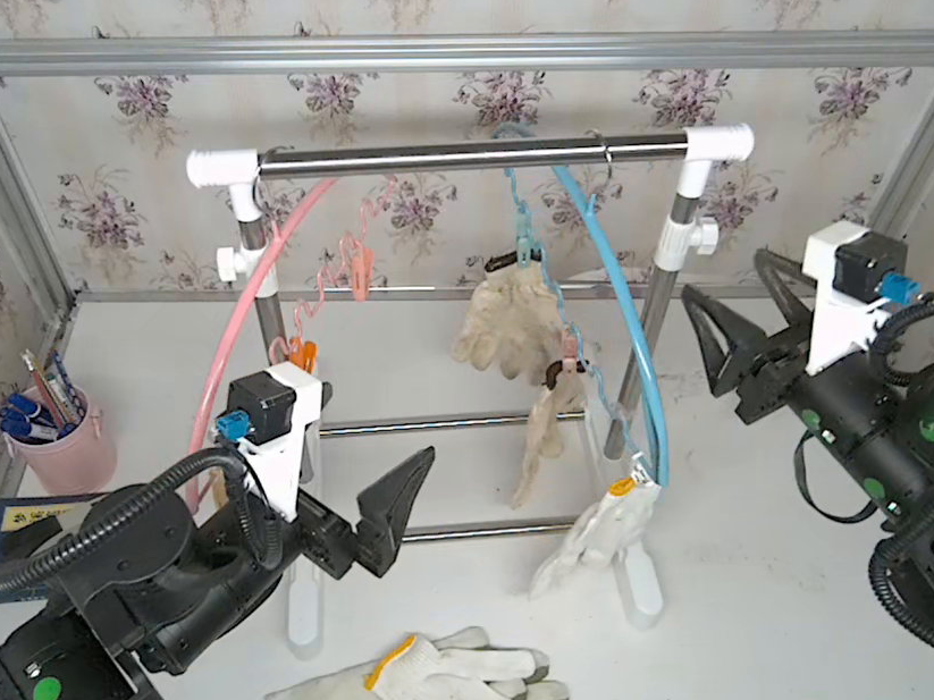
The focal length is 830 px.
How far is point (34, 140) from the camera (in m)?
1.079
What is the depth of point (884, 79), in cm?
103.2
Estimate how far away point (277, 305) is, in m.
0.751
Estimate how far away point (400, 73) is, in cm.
103.2
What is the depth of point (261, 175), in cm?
63.1
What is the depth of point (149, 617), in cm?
43.9
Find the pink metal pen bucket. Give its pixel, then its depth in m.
(89, 443), 0.937 m
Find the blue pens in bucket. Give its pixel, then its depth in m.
(51, 411), 0.978 m
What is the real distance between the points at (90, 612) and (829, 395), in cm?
45.1
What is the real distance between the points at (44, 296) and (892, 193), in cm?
121.5
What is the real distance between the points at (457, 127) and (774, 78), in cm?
40.1
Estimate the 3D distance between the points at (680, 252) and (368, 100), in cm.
50.6
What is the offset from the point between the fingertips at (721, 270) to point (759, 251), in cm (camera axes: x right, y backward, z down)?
2.8, 0.0, -1.4
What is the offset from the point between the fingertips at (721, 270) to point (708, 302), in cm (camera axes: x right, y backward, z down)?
-2.1, 3.5, 2.6
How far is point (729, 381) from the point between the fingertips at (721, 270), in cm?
9.3
